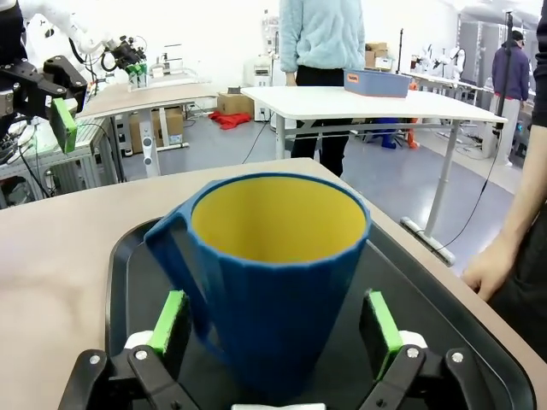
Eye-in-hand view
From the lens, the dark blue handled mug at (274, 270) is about 10.0 cm away.
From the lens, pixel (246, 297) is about 11.1 cm away.
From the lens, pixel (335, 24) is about 117.4 cm away.
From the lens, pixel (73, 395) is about 6.8 cm away.
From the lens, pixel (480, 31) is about 459.7 cm away.
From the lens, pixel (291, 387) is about 16.5 cm away.
